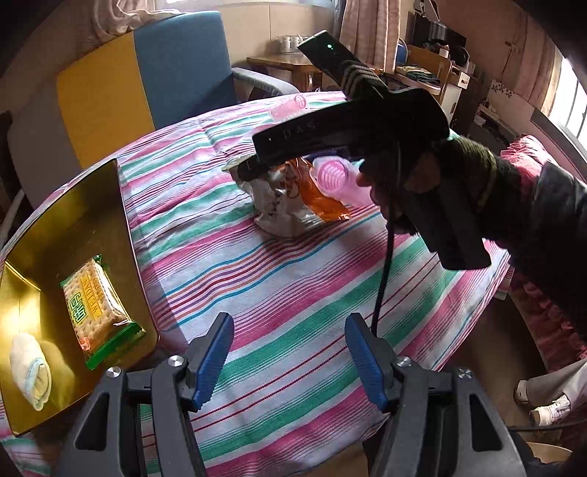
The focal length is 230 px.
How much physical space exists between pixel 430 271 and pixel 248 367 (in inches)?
6.99

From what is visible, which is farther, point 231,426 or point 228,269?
point 228,269

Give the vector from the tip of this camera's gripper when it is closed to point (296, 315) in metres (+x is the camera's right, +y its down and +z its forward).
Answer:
(0.006, 0.009, 0.033)

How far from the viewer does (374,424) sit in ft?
0.403

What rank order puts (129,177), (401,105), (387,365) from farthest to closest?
(129,177)
(401,105)
(387,365)

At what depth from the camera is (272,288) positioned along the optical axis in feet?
0.581

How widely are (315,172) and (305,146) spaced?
5.9 centimetres

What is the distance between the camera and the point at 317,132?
121 millimetres

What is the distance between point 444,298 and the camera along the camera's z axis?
167mm

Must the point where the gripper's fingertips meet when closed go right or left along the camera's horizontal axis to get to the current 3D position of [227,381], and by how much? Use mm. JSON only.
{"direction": "left", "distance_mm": 42}

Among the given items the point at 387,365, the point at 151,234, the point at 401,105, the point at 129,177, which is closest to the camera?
the point at 387,365

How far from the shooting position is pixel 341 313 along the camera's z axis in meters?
0.163

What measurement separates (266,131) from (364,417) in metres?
0.207

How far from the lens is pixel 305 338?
15.3cm

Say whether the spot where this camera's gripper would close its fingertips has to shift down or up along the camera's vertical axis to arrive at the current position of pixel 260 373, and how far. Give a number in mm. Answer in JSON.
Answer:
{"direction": "down", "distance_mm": 46}

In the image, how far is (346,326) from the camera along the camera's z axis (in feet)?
0.383

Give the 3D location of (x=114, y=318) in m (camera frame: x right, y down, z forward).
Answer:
(-0.131, 0.047, 0.128)

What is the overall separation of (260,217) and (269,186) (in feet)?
0.106

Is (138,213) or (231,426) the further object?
(138,213)

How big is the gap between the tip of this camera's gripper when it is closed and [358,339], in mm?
48

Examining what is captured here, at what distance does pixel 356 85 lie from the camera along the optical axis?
0.106 metres

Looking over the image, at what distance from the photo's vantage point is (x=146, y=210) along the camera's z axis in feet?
0.758

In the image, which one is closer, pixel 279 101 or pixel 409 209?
pixel 409 209

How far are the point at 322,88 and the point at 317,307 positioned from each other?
1.220 m

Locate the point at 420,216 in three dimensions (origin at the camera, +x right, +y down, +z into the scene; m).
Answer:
(0.095, -0.029, 0.140)

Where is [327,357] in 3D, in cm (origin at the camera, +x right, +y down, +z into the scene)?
(2.7, 7.0, 14.5)

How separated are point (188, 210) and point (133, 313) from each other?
0.410 ft
